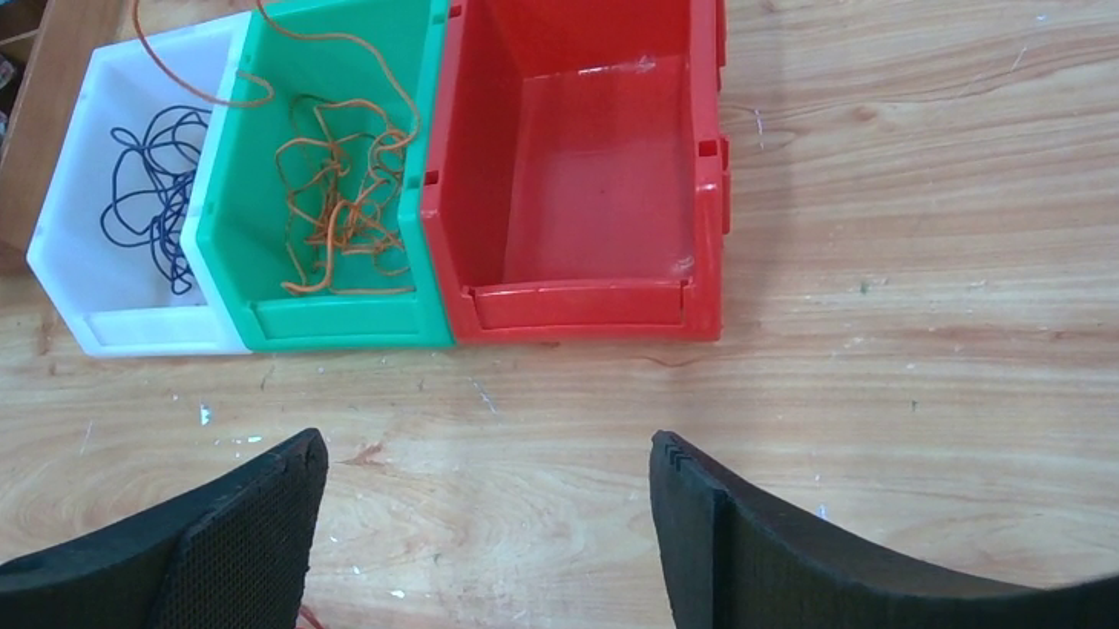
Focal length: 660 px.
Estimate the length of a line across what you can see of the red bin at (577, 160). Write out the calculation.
Real span ≈ 12.3 cm
Edge pixels: (426, 171), (727, 171)
Span in the image = 727 - 426 = 301 px
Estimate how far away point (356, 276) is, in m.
0.38
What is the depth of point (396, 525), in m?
0.33
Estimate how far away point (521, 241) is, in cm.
34.6
